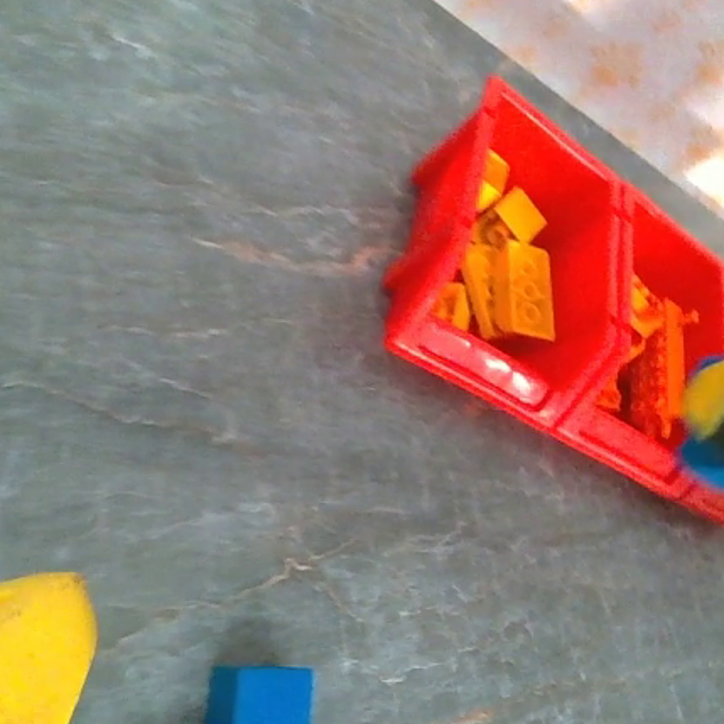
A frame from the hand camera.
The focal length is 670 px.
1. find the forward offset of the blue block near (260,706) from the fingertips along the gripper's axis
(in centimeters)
9.8 centimeters
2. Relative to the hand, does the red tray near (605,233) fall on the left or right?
right
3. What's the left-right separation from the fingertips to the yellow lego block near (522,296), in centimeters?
right by 6.8 centimeters
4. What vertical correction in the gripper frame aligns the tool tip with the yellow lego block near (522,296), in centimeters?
down by 7.4 centimeters
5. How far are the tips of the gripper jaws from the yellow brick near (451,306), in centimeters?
30.3 centimeters
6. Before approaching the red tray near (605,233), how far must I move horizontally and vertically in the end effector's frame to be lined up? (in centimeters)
right by 12.3 centimeters, down by 4.2 centimeters
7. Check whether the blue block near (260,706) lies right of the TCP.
no
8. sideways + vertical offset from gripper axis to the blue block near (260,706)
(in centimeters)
left by 5.7 centimeters, down by 15.7 centimeters
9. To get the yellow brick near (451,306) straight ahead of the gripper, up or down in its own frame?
down
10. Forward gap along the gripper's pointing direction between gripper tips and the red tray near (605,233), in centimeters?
35.0 centimeters
